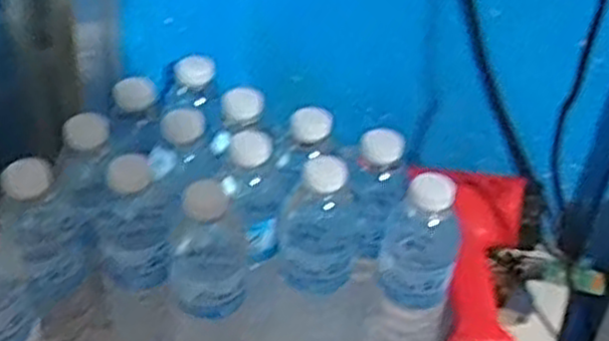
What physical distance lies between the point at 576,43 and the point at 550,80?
50mm

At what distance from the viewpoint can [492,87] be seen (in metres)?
0.774

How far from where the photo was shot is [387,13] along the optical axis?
77.7 centimetres

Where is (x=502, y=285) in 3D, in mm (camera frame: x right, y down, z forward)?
(197, 114, 774)

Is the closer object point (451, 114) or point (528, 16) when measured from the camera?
point (528, 16)

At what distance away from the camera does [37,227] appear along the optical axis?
23.24 inches

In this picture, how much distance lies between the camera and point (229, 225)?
58.0 cm

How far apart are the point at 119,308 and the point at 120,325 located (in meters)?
0.015

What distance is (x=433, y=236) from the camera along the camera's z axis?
0.596 m

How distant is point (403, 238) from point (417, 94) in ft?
0.822

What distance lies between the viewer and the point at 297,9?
0.812 metres

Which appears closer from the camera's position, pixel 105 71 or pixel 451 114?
pixel 105 71

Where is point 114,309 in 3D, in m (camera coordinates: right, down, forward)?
(-0.164, 0.120, 0.676)

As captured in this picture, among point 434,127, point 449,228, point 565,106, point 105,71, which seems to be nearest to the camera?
point 449,228

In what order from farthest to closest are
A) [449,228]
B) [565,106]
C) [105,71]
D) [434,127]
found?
[434,127] → [565,106] → [105,71] → [449,228]

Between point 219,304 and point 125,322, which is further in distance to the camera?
point 125,322

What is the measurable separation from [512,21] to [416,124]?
0.540 ft

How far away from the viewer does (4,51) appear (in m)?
0.721

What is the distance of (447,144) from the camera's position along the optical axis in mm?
840

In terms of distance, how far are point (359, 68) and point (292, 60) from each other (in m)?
0.072

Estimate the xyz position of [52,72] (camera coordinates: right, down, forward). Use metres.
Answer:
(-0.221, -0.086, 0.686)

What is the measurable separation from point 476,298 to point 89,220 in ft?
1.141

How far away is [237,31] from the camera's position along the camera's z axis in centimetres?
83.4
